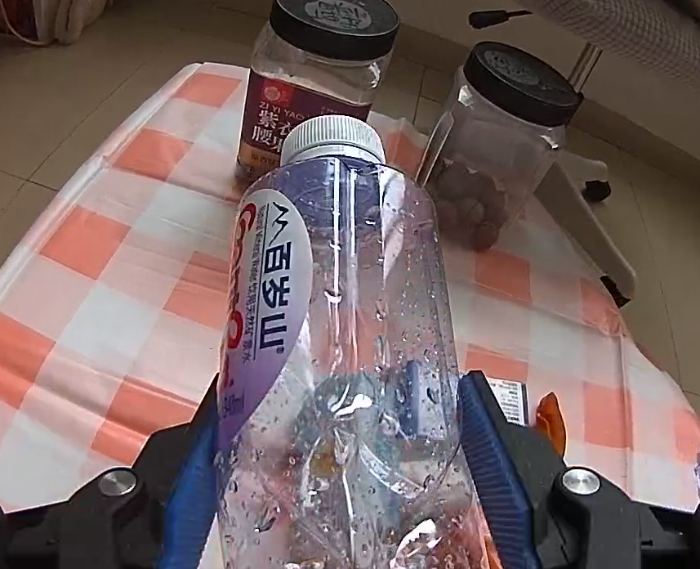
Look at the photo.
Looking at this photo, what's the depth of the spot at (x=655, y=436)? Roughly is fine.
approximately 37 cm
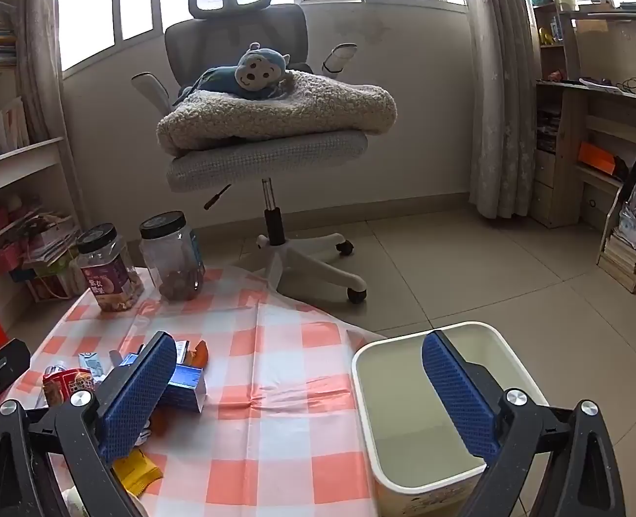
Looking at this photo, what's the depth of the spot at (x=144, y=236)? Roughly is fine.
approximately 50 cm
